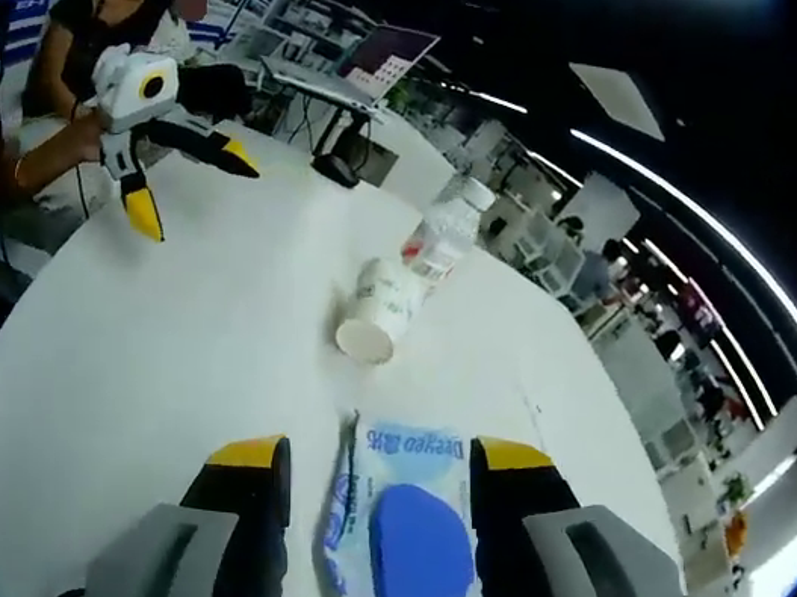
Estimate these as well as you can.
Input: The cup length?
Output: roughly 0.102 m
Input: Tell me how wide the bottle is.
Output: roughly 0.058 m
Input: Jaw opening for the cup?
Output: roughly 0.055 m
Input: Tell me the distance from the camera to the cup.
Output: roughly 0.286 m
